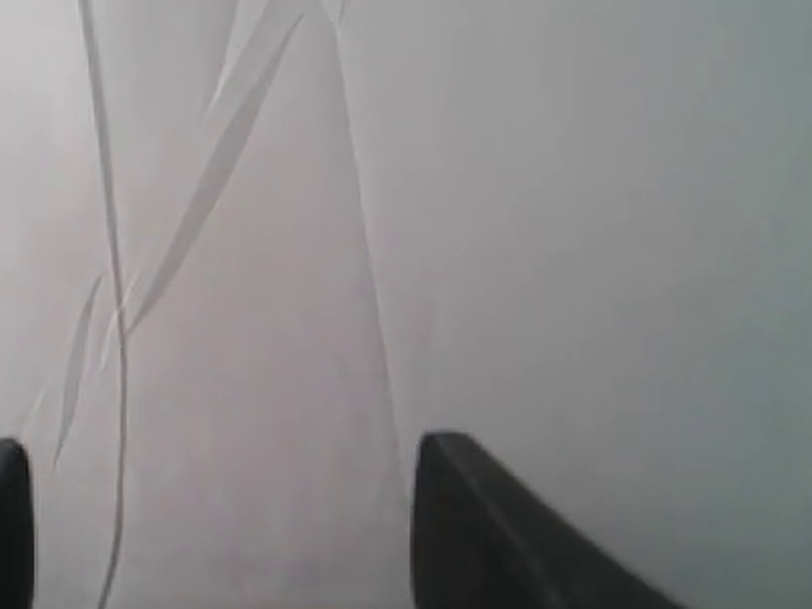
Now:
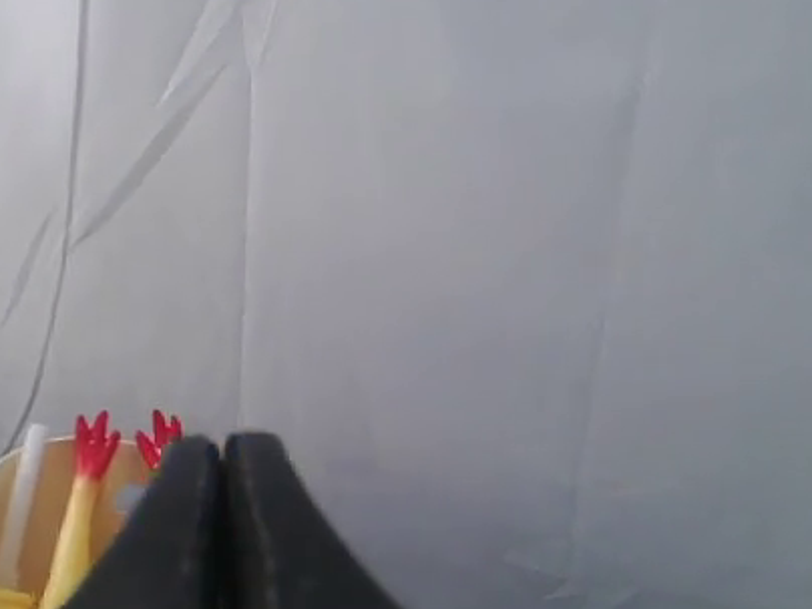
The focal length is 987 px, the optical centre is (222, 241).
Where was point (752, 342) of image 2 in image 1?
out of view
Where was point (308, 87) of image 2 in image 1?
[421, 24]
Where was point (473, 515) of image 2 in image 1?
[782, 575]
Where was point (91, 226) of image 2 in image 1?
[151, 290]
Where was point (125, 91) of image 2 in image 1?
[162, 95]
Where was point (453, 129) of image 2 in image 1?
[650, 30]
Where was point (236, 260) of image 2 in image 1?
[362, 291]
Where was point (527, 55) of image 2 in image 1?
out of view
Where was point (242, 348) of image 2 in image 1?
[395, 411]
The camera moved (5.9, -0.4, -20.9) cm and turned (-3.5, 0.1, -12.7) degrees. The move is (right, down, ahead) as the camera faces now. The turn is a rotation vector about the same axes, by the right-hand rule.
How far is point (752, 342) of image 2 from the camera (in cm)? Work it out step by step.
In image 1: out of view, so can't triangulate
Estimated depth ~ 63.3 cm
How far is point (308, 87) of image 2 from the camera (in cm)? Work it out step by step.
In image 1: (421, 24)
Lens distortion: small
Corrected for the turn = (421, 24) rotated by (3.5, -0.1, 12.7) degrees = (472, 10)
Parallax in x = 472 - 308 = 164 px
Pixels from centre = 472 - 222 = 250 px
Depth = (focal length * move right - pixels from centre * move ahead) / parallax = (987 * 5.9 - 250 * (-20.9)) / 164 = (5823.3 - (-5225)) / 164 = 11048.3 / 164 = 67.4 cm
